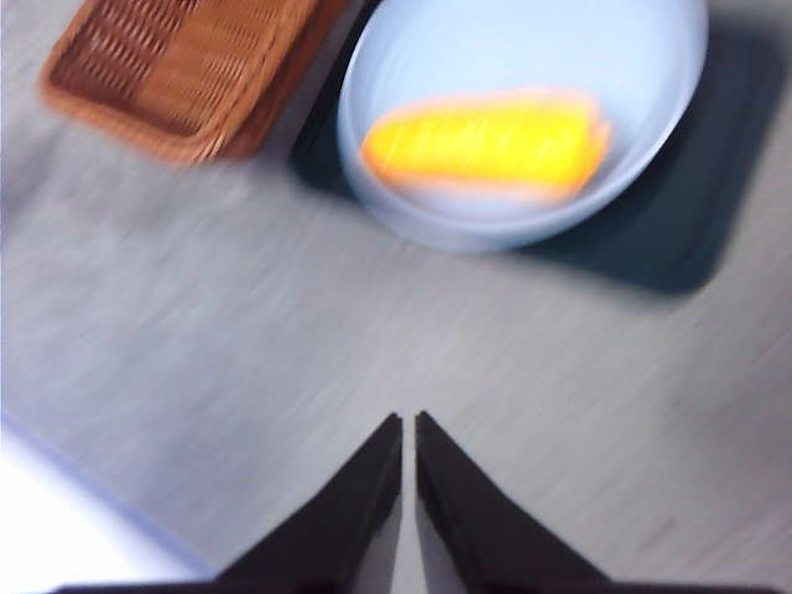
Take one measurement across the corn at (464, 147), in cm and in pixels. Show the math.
True size: about 13.8 cm
Opposite edges: (361, 147), (608, 147)
Size in pixels = 608 - 361 = 247 px
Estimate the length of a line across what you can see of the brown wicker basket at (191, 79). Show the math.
True size: about 18.5 cm
Opposite edges: (41, 81), (298, 81)
Size in pixels = 298 - 41 = 257 px
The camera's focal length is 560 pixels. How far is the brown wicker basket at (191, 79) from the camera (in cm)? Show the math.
Distance from the camera = focal length * true size / size in pixels = 560 * 18.5 / 257 = 40.3 cm
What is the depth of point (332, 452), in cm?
31.4
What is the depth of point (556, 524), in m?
0.266
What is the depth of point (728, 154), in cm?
28.7
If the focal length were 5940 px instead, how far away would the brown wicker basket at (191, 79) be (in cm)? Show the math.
Distance from the camera = focal length * true size / size in pixels = 5940 * 18.5 / 257 = 427.6 cm
